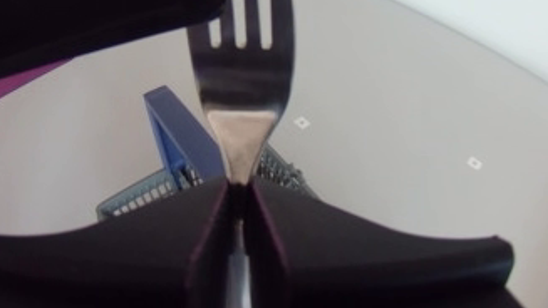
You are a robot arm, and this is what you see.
> Camera-to-point at (490, 91) range?
Options: 156.1 cm | 75.8 cm | 52.8 cm | 108.7 cm
52.8 cm
> Give the depth of the point at (528, 49) relative to the camera.
Options: 54.2 cm | 32.6 cm
54.2 cm
> Need the camera-distance difference: the point at (433, 41) minus the point at (79, 17).
Options: 54.0 cm | 105.1 cm | 27.7 cm
54.0 cm
